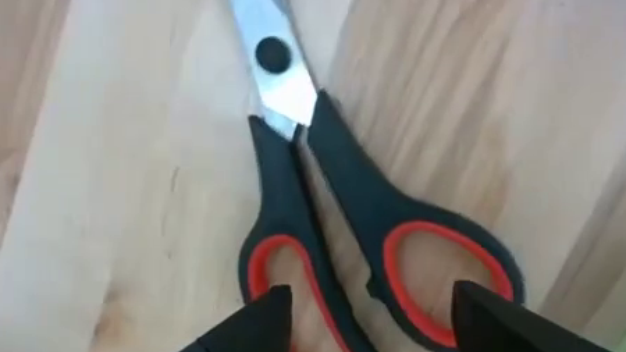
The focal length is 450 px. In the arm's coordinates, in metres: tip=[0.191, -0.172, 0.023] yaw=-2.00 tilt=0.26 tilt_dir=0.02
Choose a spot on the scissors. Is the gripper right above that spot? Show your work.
Scissors: at (386, 214)
Going straight down, the gripper lands at: (374, 273)
Gap right in the image ~ 0.003 m
Gap up in the image ~ 0.019 m
Image right, in the arm's axes = (cos(yaw), sin(yaw)) = (cos(-2.00), sin(-2.00)) = (-0.416, -0.909)
Image up, in the arm's axes = (-sin(yaw), cos(yaw)) = (0.909, -0.416)
Move = gap right * image right + gap up * image up = 0.003 * (-0.416, -0.909) + 0.019 * (0.909, -0.416) = (0.016, -0.011) m
Target = tip + move = (0.191, -0.172) + (0.016, -0.011) = (0.207, -0.183) m
Distance to move = sqrt(0.016**2 + (-0.011)**2) = 0.019 m
Lined up (within 0.02 m)? 0.019 < 0.02, so yes
